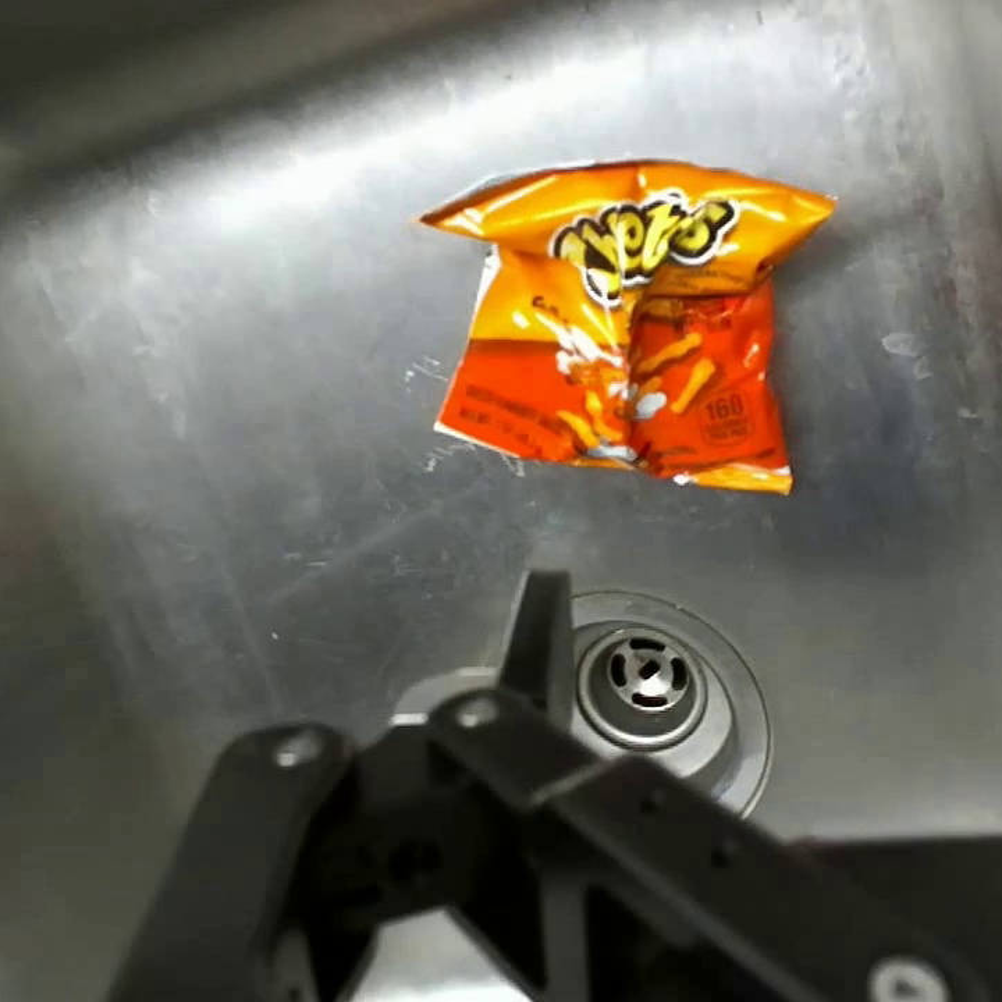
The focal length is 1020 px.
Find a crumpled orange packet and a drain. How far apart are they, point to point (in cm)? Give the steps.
Crumpled orange packet: at (633, 336), depth ≈ 31.1 cm
Drain: at (647, 672), depth ≈ 40.3 cm
Offset in the image plane ≈ 12.0 cm
Depth offset = 40.3 - 31.1 = 9.2 cm
Total distance = √(offset in the image plane² + depth offset²) = √(12.0² + 9.2²) = 15.1 cm
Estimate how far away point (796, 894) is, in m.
0.08
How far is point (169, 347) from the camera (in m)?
0.38
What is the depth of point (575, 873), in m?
0.09
